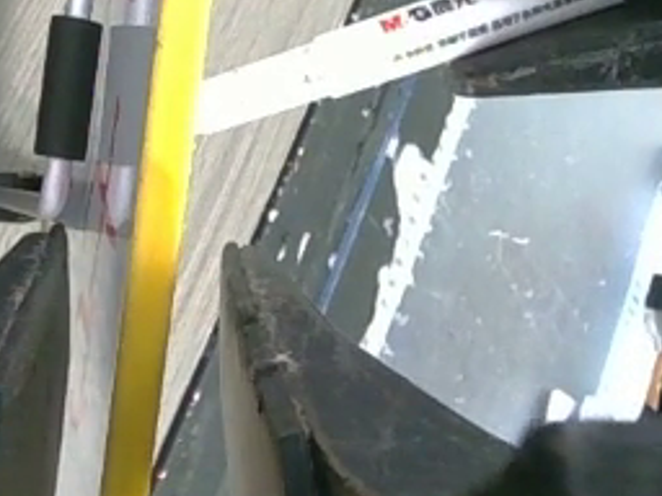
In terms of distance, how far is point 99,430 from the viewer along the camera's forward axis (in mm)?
137

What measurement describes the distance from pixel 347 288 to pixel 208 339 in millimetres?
100

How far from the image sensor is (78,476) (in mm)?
149

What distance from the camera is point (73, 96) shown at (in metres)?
0.194

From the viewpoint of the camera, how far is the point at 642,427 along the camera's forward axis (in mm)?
37

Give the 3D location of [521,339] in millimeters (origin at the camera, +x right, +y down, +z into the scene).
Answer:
(114, 55, 730)

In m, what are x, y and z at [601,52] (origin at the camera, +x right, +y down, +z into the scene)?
(0.039, -0.029, 0.169)

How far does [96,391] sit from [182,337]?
298 millimetres

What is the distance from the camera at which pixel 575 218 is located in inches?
30.62

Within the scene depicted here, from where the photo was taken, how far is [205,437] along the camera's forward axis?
0.461 m

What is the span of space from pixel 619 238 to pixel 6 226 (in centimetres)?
59.9

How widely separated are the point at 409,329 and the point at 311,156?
0.141m

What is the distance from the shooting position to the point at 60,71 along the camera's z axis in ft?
0.640

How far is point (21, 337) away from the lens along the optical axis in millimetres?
104

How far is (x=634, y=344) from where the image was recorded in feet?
3.055

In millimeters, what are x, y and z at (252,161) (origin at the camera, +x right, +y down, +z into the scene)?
(-33, -35, 456)

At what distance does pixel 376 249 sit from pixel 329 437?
0.469 m

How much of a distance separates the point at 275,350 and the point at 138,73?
0.157 feet
